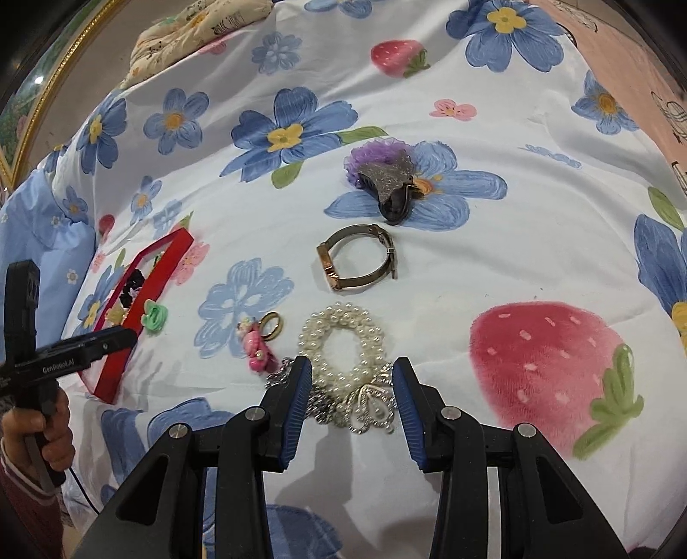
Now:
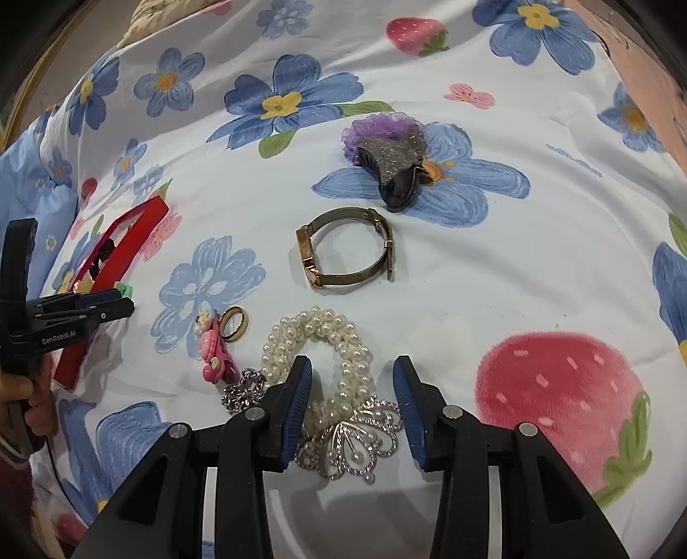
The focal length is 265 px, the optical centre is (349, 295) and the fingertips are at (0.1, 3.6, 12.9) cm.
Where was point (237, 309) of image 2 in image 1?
[273, 314]
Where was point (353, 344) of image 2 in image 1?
[368, 325]
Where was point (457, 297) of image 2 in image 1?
[448, 284]
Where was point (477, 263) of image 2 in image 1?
[464, 257]
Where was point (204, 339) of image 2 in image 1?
[247, 340]
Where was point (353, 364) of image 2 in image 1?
[370, 340]
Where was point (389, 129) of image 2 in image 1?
[383, 154]
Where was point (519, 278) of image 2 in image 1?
[499, 264]
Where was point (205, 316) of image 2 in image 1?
[246, 322]
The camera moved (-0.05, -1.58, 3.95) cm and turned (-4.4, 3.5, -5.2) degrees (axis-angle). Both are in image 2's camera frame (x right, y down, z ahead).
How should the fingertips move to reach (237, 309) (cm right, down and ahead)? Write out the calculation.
In image 1: (273, 314)
Lens distortion: small
Without the rotation = (273, 314) rotated by (4.4, -3.5, 5.2) degrees = (255, 286)
Disparity in y = 286 - 309 = -23 px
Pixels from centre = 286 - 295 = -9 px
Depth = (focal length · move down - pixels from centre · move ahead) / disparity = (265 · (-1.58) - (-9) · 3.95) / (-23) = (-418.7 - (-35.55)) / (-23) = -383.15 / (-23) = 16.7 cm
Right of the camera ≈ -7.5 cm
Down from the camera ≈ 1.0 cm
Offset = (right, down, depth) - fingertips = (-7.5, 1.0, 16.7) - (0.1, 3.6, 12.9) = (-7.6, -2.6, 3.8) cm
Between the fingers? no
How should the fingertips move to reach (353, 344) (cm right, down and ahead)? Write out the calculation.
In image 1: (368, 325)
Lens distortion: small
Without the rotation = (368, 325) rotated by (4.4, -3.5, 5.2) degrees = (350, 305)
Disparity in y = 305 - 344 = -39 px
Pixels from centre = 305 - 295 = 10 px
Depth = (focal length · move down - pixels from centre · move ahead) / disparity = (265 · (-1.58) - 10 · 3.95) / (-39) = (-418.7 - 39.5) / (-39) = -458.2 / (-39) = 11.7 cm
Right of the camera = (x - centre x) · depth / focal length = (353 - 349) · 11.7 / 265 = 0.2 cm
Down from the camera = (y - centre y) · depth / focal length = (344 - 295) · 11.7 / 265 = 2.2 cm
Offset = (right, down, depth) - fingertips = (0.2, 2.2, 11.7) - (0.1, 3.6, 12.9) = (0.1, -1.4, -1.2) cm
Between the fingers? maybe
